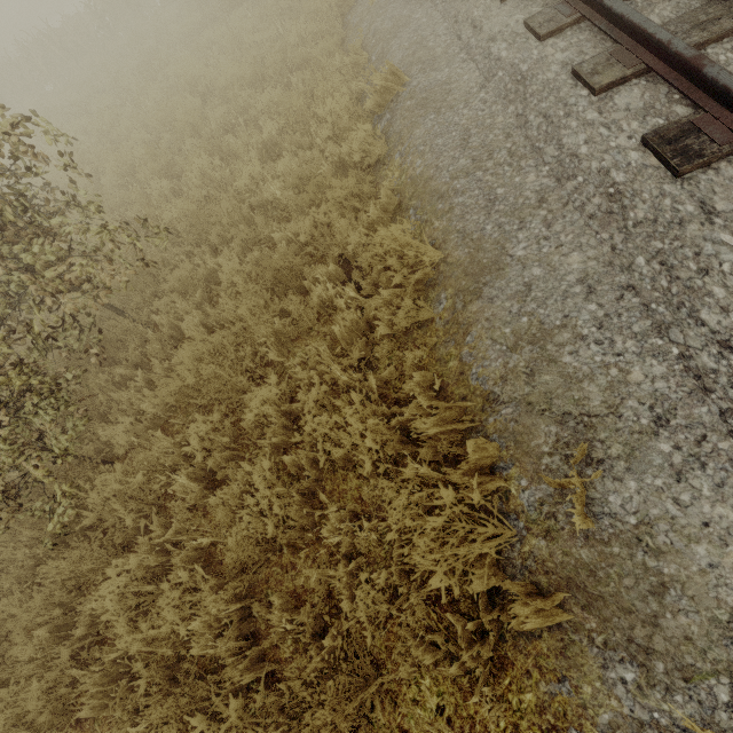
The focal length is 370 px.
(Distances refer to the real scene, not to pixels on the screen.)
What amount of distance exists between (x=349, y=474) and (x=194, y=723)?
184 cm

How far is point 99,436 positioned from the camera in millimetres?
4266

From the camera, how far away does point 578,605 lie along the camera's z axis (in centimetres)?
194

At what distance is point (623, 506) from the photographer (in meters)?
1.98

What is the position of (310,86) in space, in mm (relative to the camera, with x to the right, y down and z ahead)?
(-934, -4707, 6160)

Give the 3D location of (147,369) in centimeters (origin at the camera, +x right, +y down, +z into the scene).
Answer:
(-295, 4, 493)

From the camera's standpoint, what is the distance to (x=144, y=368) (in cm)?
490

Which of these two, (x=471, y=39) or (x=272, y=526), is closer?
(x=272, y=526)

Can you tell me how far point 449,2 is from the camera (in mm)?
5129

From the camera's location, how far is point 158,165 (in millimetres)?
6594

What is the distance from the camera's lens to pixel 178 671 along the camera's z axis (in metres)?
2.87

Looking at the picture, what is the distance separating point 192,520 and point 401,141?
4.83 metres

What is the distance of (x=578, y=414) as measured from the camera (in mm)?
2268

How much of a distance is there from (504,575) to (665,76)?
3.96 metres

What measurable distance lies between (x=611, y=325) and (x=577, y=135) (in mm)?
1830

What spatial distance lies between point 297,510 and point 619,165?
366 centimetres

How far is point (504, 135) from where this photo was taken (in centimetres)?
362

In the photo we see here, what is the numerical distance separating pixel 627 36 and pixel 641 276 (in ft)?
8.21

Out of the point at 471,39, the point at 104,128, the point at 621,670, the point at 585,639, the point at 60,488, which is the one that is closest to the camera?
the point at 621,670

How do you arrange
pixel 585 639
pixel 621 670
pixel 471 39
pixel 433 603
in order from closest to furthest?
1. pixel 621 670
2. pixel 585 639
3. pixel 433 603
4. pixel 471 39

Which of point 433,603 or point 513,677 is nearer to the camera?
point 513,677

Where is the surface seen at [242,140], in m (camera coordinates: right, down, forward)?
(-2.09, -3.80, 6.16)

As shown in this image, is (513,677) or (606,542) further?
(513,677)
